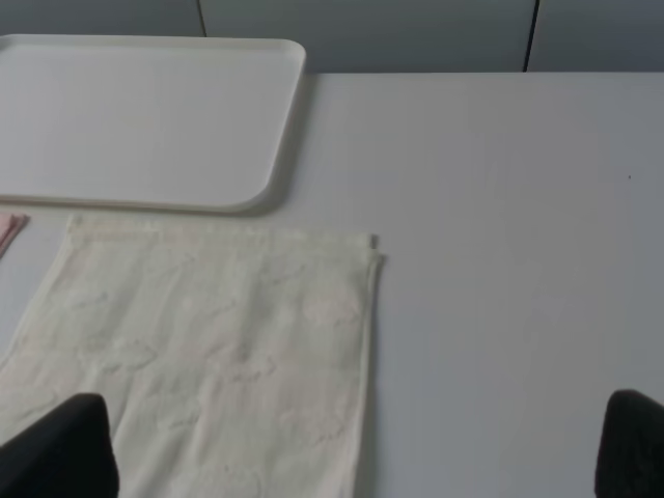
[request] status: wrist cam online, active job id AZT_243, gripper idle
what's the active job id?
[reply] The active job id is AZT_243.
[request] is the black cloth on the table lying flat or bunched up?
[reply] The cloth is cream, not black, and it's lying mostly flat with some wrinkles.
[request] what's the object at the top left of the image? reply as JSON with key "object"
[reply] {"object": "white tray"}
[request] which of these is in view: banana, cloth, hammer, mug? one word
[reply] Cloth
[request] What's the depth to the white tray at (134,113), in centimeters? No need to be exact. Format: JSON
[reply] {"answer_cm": 63}
